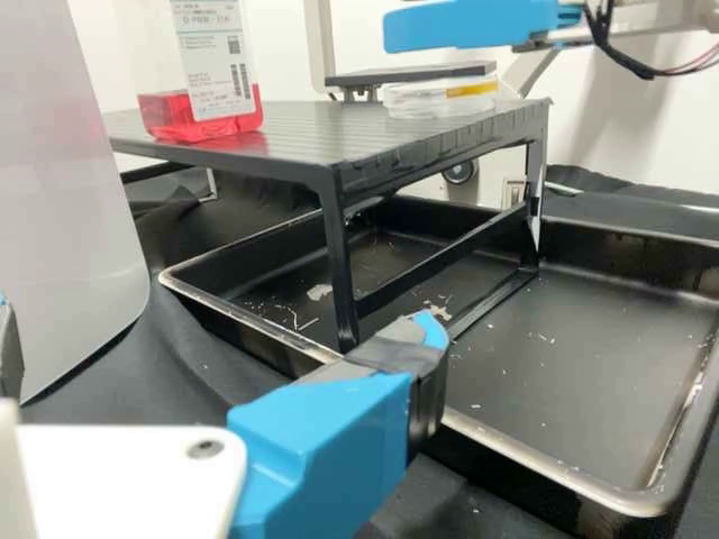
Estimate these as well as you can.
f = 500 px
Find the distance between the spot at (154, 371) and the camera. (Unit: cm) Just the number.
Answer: 36.8
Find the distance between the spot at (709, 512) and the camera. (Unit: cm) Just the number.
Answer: 22.6
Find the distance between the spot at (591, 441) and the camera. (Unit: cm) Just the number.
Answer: 26.9
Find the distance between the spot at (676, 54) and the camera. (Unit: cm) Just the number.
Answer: 60.5
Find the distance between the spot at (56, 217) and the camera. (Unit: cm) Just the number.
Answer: 35.7
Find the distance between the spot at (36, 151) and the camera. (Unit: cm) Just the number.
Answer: 33.8
